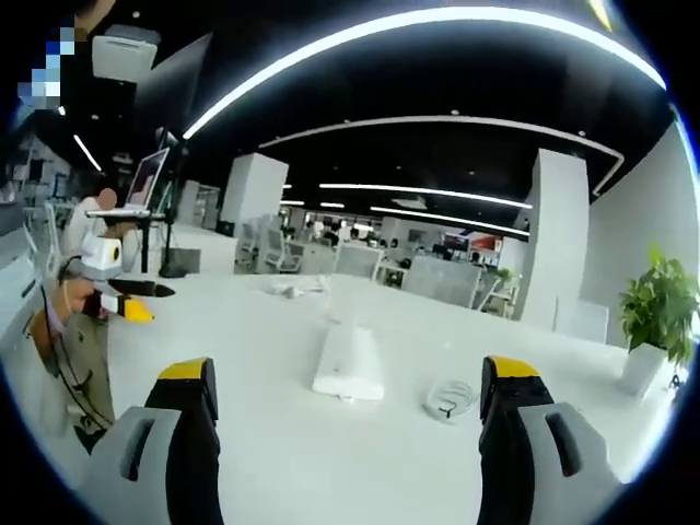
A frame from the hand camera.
> Quick one: depth of the coiled charger @ <448, 398>? (in millimetres)
263
> Compared with the white desk @ <328, 459>, is the white power strip @ <350, 364> farther from the camera? (Y/N)
Y
> Pixel <289, 88> or pixel <319, 456>: which one is nearer the camera?
pixel <319, 456>
> ok so pixel <447, 305> and pixel <492, 209>, which one is further away from the camera in this shot
pixel <492, 209>
> Could you estimate how much farther pixel <311, 84> is from the camera than pixel <310, 317>? (in millimetres)
1706
> What's the distance from my viewpoint to pixel <510, 251>? (in millimetres)
3643
